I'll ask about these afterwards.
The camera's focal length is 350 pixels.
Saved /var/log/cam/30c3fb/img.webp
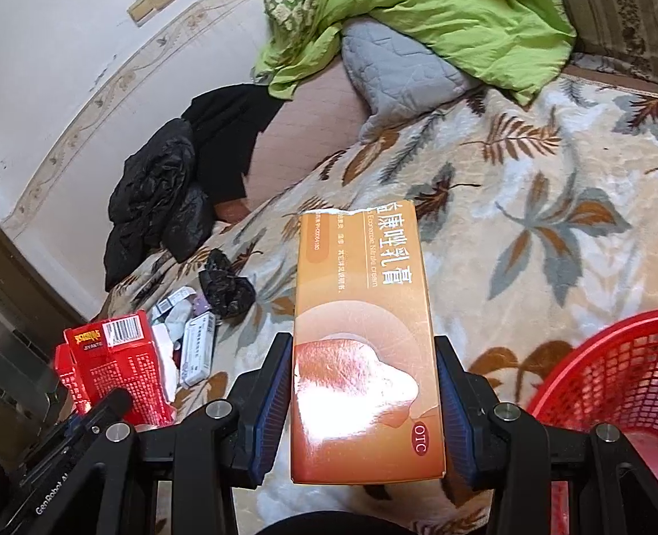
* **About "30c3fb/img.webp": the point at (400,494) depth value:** 22.4 centimetres
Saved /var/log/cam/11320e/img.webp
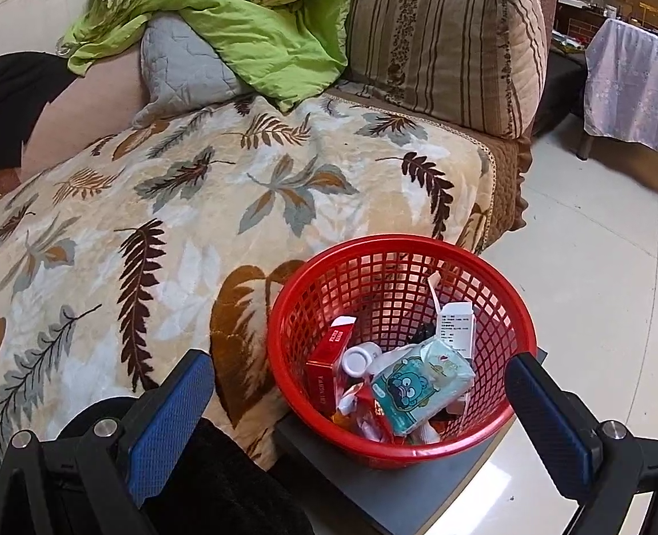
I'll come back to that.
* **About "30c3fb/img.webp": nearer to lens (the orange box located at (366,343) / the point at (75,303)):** the orange box located at (366,343)
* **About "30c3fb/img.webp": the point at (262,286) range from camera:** 52.1 centimetres
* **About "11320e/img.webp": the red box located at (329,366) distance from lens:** 28.7 centimetres
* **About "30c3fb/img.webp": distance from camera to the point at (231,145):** 82.8 centimetres
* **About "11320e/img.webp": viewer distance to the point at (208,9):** 62.1 centimetres
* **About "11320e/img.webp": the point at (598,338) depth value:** 69.0 centimetres
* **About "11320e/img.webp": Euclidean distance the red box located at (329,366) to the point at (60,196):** 54.6 centimetres
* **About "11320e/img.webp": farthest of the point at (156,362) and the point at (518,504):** the point at (518,504)
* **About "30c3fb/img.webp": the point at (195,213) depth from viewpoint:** 82.2 centimetres
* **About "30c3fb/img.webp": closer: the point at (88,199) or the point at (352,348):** the point at (352,348)
